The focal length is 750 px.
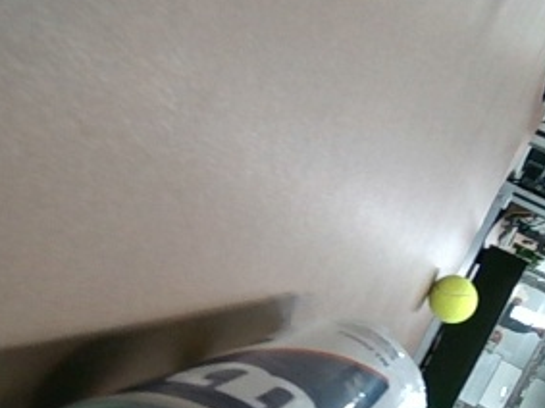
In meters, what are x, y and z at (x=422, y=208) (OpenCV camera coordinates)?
(0.116, 0.005, 0.578)

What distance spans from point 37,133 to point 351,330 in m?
0.174

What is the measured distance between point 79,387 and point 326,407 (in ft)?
0.191

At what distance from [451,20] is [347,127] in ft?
0.371

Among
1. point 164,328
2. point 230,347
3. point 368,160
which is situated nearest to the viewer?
point 164,328

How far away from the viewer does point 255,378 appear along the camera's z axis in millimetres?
172

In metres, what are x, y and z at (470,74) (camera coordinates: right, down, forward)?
(0.124, -0.080, 0.474)

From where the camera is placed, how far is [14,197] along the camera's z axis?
4.57 inches

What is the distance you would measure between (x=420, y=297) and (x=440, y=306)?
0.073 meters

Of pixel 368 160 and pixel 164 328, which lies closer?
pixel 164 328

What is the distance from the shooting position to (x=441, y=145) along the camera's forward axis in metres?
0.504

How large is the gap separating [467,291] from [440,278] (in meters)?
0.068

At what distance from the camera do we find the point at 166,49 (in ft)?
0.454

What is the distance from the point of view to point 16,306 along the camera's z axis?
129 mm

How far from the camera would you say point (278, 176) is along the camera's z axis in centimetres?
22.8

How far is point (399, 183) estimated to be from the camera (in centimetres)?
42.4

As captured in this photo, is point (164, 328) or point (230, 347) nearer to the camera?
point (164, 328)

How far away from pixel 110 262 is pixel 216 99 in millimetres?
42

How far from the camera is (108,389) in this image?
0.182 m

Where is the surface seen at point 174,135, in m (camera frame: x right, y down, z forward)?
(-0.020, -0.013, 0.156)

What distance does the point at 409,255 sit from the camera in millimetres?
636

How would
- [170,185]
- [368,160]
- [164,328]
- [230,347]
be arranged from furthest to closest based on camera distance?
[368,160] → [230,347] → [164,328] → [170,185]
